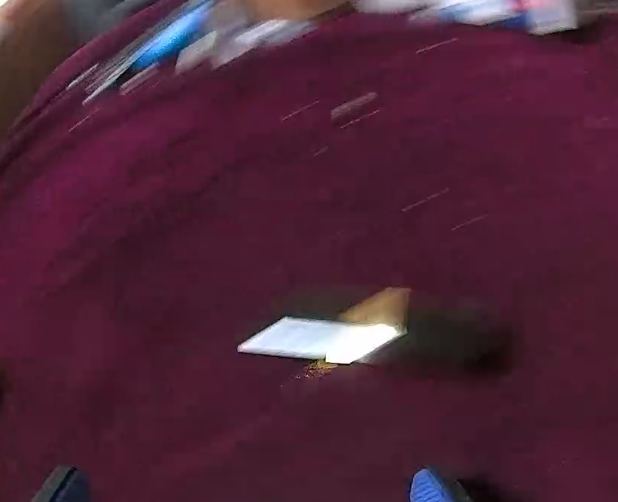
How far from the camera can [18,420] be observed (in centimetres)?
20.3

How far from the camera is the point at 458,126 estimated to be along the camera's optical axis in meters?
0.194

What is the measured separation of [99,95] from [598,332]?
0.454 m

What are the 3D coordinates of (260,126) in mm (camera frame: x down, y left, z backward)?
(-70, 25, -253)

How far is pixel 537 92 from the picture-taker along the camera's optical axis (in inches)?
7.35

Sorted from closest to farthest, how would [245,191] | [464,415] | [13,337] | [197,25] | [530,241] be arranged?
[464,415] < [530,241] < [245,191] < [13,337] < [197,25]

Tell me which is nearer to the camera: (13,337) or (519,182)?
(519,182)

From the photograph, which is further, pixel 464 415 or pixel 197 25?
pixel 197 25

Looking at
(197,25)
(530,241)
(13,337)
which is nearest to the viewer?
(530,241)

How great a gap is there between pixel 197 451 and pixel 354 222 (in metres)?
0.106

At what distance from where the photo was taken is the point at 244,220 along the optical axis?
0.699 feet

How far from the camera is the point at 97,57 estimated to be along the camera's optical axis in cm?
52.1

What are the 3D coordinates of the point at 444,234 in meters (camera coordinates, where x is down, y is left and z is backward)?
(-0.007, -0.049, -0.165)

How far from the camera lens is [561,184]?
156mm

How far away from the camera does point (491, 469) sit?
11.2 centimetres

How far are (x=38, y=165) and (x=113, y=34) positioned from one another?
27.6 cm

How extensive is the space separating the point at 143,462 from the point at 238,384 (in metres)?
0.050

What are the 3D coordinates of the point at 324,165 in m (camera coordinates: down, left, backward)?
(-0.040, -0.008, -0.212)

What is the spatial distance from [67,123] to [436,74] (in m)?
0.368

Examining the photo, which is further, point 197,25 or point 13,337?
point 197,25

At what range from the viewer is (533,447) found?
0.111 meters

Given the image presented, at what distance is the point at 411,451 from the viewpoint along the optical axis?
0.125m

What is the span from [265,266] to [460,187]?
8.5 centimetres
